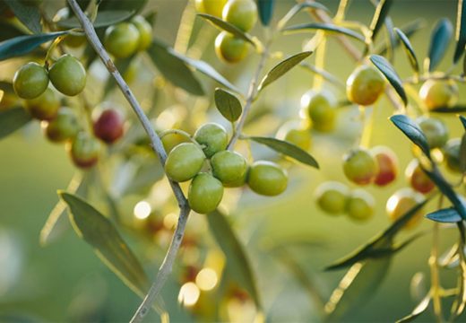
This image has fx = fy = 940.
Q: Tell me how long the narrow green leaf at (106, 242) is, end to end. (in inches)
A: 2.7
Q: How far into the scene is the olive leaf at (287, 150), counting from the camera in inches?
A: 19.5
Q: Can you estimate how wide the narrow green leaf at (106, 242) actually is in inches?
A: 0.6
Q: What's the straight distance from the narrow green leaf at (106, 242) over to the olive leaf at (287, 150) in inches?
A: 4.3
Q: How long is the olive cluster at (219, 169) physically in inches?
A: 2.4
